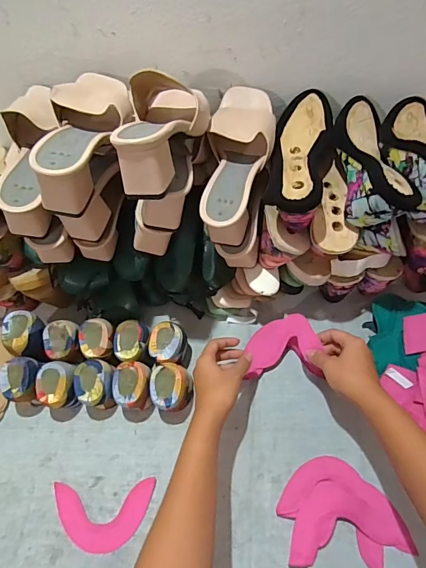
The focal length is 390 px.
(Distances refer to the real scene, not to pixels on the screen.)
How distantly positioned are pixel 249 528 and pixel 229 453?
0.291 feet

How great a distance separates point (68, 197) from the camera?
1.354 ft

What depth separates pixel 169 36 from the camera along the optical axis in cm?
51.2

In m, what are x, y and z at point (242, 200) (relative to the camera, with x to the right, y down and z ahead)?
(0.036, -0.102, 0.481)

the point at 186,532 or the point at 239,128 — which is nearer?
the point at 186,532

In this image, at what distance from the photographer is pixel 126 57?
535 mm

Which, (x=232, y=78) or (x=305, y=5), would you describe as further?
(x=232, y=78)

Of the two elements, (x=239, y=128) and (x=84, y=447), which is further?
(x=84, y=447)

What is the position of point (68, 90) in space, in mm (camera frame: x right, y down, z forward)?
(-171, -229, 466)

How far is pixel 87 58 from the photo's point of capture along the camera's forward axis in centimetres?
53.6

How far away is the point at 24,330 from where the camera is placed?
556 millimetres

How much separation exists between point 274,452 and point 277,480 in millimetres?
34

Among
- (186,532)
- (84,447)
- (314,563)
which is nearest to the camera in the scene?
(186,532)

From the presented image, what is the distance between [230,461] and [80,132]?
0.454 metres

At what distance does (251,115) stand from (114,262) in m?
0.283

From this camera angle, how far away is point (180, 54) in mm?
532

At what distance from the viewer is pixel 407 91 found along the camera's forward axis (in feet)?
1.885

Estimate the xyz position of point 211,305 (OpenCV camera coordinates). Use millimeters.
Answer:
(-2, 34, 633)

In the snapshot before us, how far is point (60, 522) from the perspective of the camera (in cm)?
50.4

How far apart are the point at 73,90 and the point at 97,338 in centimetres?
32.5

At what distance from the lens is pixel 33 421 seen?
0.574 metres

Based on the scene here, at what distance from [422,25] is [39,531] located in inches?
32.35

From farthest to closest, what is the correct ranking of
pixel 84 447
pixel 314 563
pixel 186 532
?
pixel 84 447, pixel 314 563, pixel 186 532
